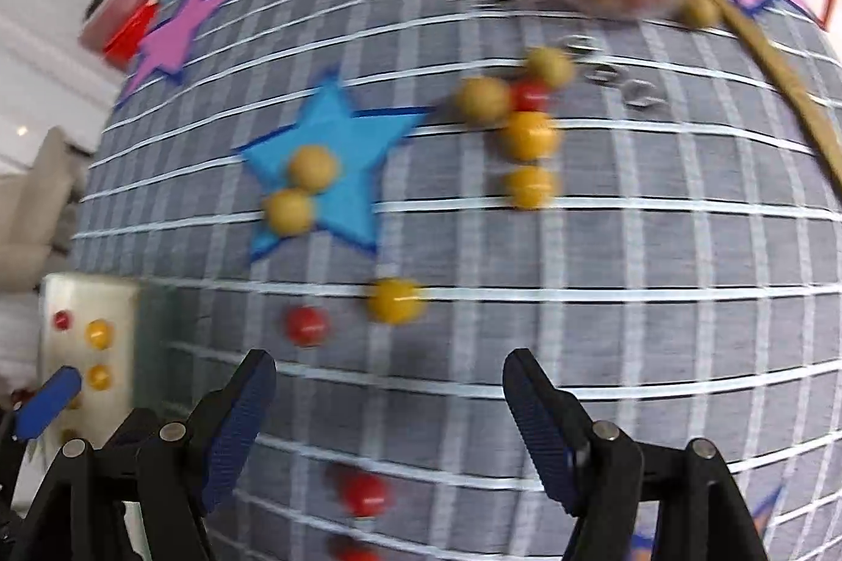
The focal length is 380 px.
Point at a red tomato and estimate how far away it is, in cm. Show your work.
Position in the image: (306, 325)
Edges: (285, 326), (329, 326)
Size in the image = 329 - 285 = 44 px
Physical size ≈ 2.1 cm
Depth = focal length · physical size / size in the image = 380 · 2.1 / 44 = 18.1 cm
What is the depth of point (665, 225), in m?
0.14
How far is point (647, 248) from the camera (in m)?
0.14
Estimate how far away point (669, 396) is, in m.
0.12
